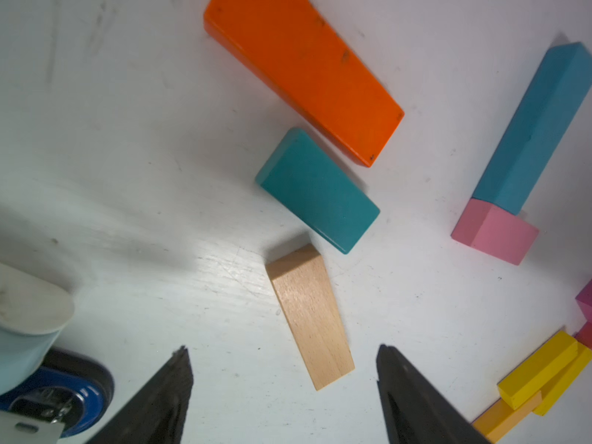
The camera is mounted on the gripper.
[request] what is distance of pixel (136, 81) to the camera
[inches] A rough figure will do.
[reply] 4 in
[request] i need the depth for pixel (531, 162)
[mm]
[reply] 156 mm
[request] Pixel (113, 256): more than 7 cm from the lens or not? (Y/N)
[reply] Y
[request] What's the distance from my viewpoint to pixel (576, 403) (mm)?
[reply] 377 mm
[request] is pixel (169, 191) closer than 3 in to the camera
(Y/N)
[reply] N
